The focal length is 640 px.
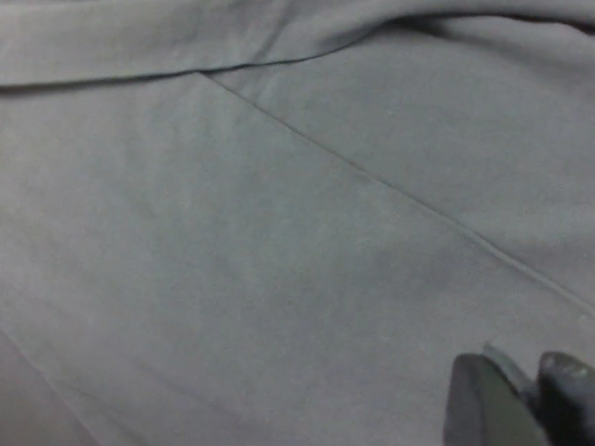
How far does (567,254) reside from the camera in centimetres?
30.5

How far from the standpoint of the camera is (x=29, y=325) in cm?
32.3

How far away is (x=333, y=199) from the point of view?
320 mm

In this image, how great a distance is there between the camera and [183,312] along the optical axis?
0.316 metres

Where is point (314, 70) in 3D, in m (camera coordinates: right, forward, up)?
(0.008, 0.333, 0.079)

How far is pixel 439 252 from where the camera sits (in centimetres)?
31.1

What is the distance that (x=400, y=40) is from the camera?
33.1 centimetres

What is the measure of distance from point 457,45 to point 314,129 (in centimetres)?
8.3

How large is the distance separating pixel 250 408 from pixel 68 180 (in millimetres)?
152

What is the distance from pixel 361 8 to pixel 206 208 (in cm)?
13.1

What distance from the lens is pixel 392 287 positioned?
0.310m

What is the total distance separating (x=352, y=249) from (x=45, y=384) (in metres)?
0.167

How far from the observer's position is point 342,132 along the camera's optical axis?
32.6 cm

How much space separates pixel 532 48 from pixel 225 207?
0.564ft

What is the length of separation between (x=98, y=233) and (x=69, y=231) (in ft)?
0.052

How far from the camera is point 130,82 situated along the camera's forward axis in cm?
34.1

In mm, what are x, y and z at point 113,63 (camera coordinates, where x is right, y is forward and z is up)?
(-99, 343, 86)

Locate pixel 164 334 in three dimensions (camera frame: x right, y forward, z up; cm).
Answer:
(-6.6, 31.5, -5.5)
